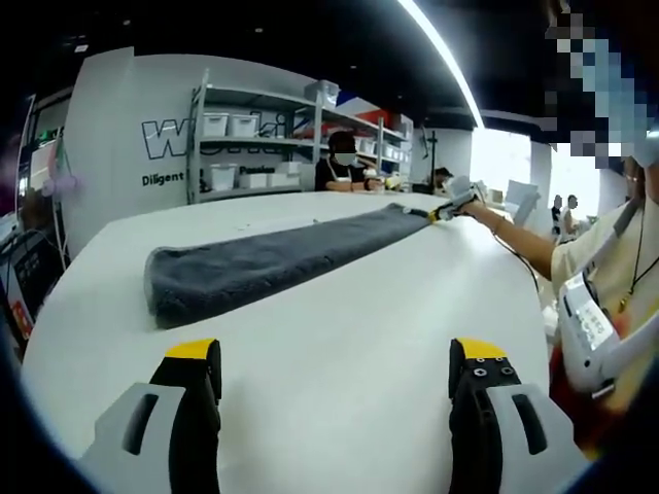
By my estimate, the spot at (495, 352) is 0.078 m from the camera.
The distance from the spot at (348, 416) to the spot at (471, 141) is 6.549 m.
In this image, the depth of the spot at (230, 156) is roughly 2.400 m.
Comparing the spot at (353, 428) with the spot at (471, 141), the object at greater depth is the spot at (471, 141).
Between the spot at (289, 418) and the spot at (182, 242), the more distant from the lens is the spot at (182, 242).
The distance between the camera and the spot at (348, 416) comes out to 0.099 m.
